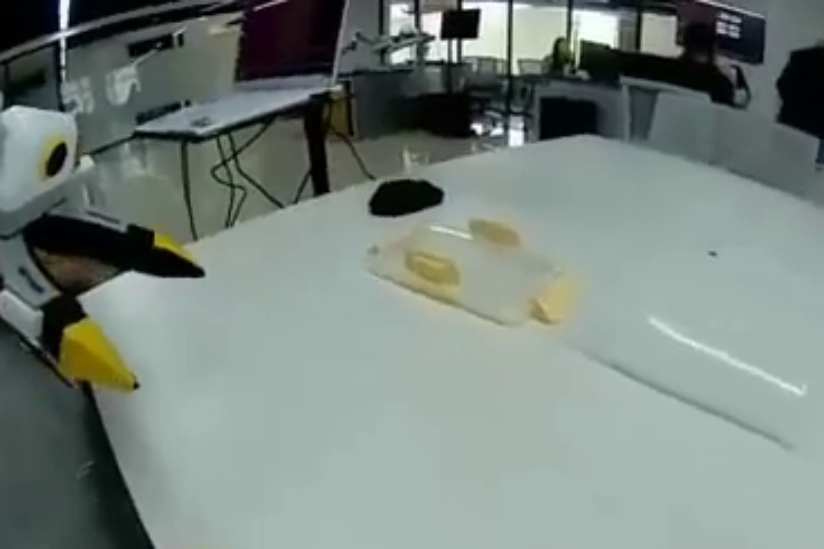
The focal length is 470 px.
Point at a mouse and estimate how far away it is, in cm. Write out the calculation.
Position in the image: (404, 198)
Edge pixels: (370, 197), (444, 197)
Apparent size = 444 − 370 = 74 px
Physical size ≈ 9.7 cm
Depth = focal length × physical size ÷ apparent size = 470 × 9.7 ÷ 74 = 61.6 cm
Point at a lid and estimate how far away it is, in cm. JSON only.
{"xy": [693, 370], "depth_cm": 31.7}
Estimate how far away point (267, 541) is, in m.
0.211
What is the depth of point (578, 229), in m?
0.538
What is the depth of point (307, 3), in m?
0.633
